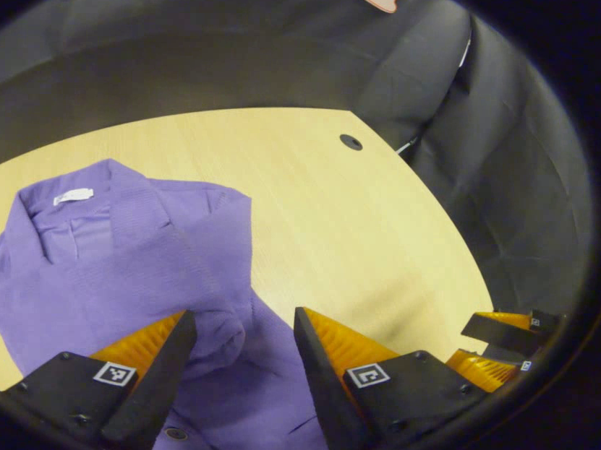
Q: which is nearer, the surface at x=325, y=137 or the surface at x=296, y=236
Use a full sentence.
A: Of the surface at x=325, y=137 and the surface at x=296, y=236, the lower depth value goes to the surface at x=296, y=236.
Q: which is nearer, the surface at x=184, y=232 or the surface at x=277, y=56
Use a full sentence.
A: Of the surface at x=184, y=232 and the surface at x=277, y=56, the lower depth value goes to the surface at x=184, y=232.
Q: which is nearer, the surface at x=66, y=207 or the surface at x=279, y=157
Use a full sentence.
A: Of the surface at x=66, y=207 and the surface at x=279, y=157, the lower depth value goes to the surface at x=66, y=207.
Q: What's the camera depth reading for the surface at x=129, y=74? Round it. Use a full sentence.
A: The surface at x=129, y=74 lies at roughly 8in from the camera.
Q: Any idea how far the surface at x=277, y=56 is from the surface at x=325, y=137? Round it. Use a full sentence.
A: From the surface at x=277, y=56 to the surface at x=325, y=137 it is 8in.
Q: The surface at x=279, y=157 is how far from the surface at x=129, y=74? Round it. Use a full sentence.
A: In the real scene, the surface at x=129, y=74 and the surface at x=279, y=157 are separated by 11in, point to point.
